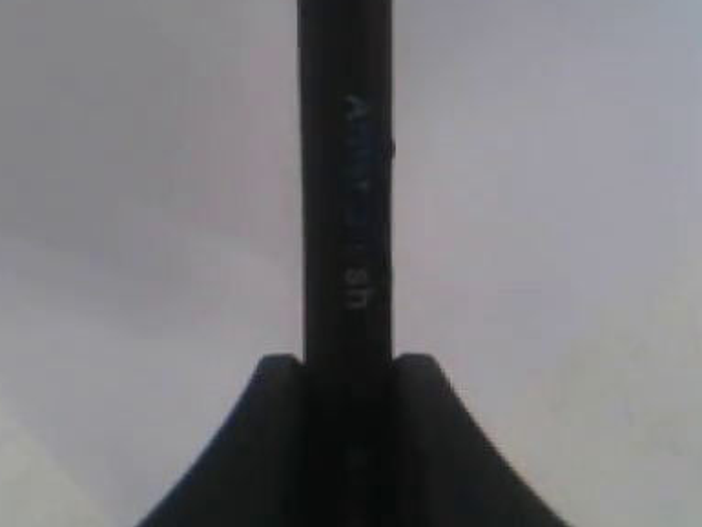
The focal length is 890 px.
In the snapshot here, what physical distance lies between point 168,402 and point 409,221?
0.050 meters

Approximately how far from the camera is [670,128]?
0.167 m

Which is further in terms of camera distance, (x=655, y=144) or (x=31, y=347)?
(x=655, y=144)

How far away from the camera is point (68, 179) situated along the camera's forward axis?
13.5 cm

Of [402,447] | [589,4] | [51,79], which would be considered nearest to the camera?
[402,447]

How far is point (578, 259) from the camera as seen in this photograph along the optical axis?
16.7 centimetres

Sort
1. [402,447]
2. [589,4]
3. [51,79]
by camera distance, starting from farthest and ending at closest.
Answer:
1. [589,4]
2. [51,79]
3. [402,447]

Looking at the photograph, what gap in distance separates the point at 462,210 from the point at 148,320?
56 millimetres

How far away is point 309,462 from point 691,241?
10.1 centimetres

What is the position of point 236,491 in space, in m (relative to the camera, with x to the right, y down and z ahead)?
(-0.011, 0.021, 0.086)

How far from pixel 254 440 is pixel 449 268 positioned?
2.82 inches

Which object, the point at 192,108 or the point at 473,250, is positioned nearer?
the point at 192,108

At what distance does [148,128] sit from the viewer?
5.42 inches

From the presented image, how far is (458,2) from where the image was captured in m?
0.149

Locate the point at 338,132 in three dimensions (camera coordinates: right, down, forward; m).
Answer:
(-0.001, -0.014, 0.094)

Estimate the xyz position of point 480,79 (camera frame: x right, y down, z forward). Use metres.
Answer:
(0.022, -0.032, 0.153)

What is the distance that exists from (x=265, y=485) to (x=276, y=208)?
0.067 metres

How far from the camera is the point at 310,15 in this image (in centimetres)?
9.1

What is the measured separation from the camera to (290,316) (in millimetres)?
152

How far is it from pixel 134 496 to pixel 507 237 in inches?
3.03

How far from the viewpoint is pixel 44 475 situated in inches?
5.70

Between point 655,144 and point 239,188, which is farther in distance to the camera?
point 655,144

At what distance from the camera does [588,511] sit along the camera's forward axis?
7.10 inches
